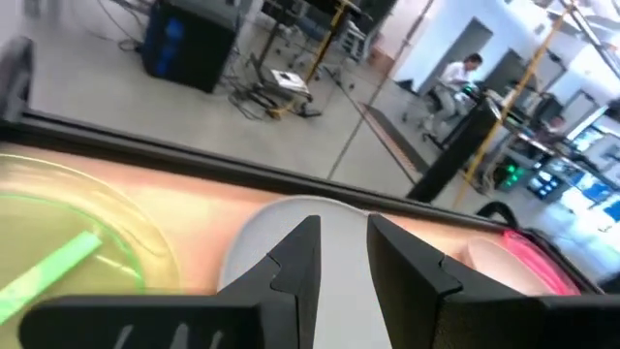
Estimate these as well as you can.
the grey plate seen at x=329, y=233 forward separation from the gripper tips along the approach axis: 19 cm
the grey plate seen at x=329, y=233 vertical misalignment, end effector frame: 11 cm down
